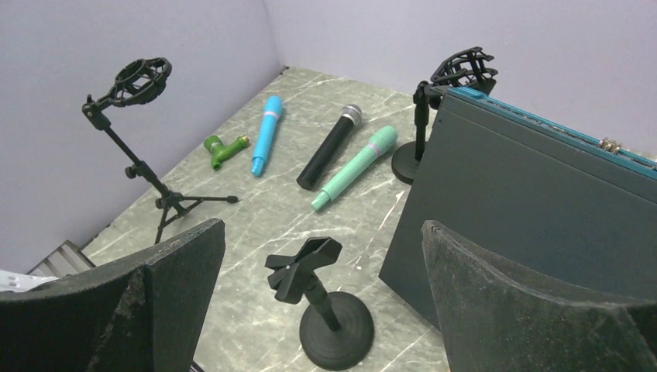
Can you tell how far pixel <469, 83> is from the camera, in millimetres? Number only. 435
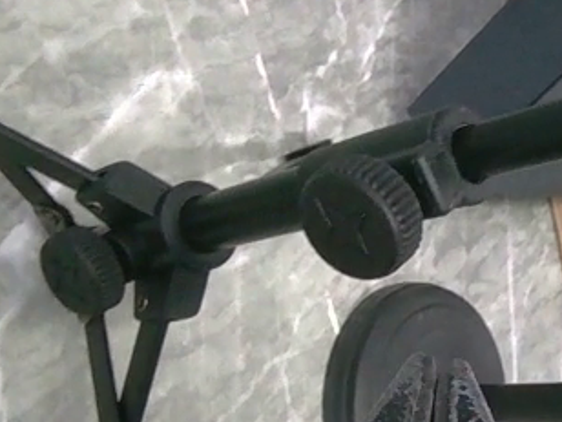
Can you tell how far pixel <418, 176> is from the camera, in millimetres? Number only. 137
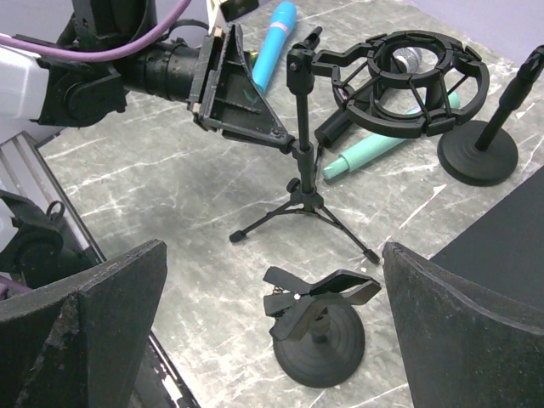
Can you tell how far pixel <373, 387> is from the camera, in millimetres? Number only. 412
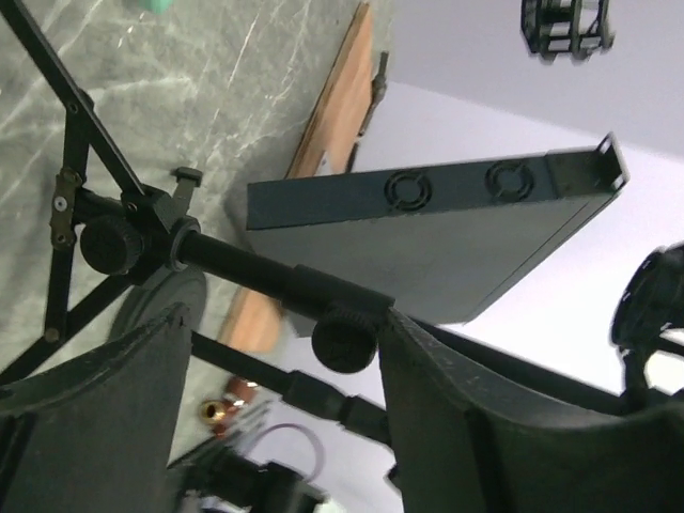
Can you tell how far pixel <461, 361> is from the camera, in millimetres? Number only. 101
